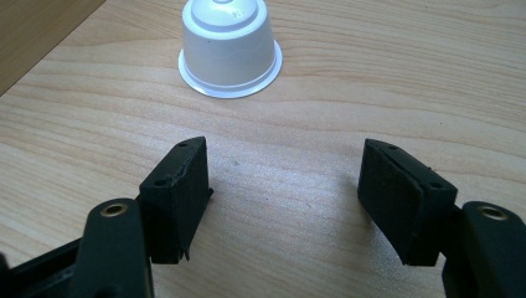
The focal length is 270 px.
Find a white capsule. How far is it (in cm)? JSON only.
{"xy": [228, 44], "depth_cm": 11.4}
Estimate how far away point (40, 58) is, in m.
0.142
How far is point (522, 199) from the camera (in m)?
0.109
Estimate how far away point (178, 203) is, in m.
0.066
